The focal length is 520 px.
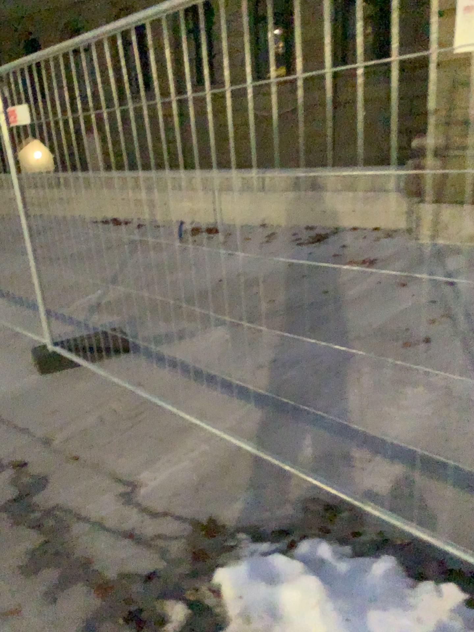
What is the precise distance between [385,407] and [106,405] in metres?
1.63

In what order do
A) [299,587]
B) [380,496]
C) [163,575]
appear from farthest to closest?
[380,496] → [163,575] → [299,587]

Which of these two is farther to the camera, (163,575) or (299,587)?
(163,575)

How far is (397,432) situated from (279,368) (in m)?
1.00

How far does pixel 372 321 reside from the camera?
4145 millimetres

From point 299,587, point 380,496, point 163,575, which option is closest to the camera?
point 299,587

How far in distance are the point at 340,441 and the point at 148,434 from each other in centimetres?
101

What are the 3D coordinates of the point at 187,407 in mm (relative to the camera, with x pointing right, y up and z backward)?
(-281, -573, -3025)

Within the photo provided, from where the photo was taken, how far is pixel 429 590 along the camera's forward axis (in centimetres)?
157

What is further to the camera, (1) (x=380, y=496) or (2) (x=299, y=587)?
(1) (x=380, y=496)

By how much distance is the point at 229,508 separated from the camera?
2.16 m

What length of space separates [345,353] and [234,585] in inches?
84.6

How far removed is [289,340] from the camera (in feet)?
12.8

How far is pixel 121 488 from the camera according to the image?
236 centimetres

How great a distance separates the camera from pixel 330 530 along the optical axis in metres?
1.97

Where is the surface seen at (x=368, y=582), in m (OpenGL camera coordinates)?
(0.41, -0.86, -1.63)

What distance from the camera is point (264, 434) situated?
8.75 ft

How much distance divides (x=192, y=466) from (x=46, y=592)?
32.5 inches

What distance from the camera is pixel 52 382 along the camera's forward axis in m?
3.52

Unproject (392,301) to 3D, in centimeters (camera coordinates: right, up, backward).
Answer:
(138, 7, -456)

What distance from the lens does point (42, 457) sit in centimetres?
267

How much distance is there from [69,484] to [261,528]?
0.97m
